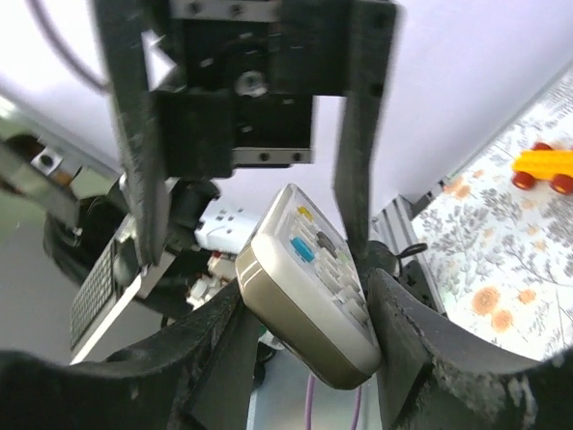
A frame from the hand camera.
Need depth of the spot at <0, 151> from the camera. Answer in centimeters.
66.7
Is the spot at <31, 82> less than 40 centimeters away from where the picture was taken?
No
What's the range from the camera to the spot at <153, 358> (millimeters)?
71
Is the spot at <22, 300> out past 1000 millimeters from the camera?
Yes
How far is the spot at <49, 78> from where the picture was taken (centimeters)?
75.6
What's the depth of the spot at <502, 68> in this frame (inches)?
27.4
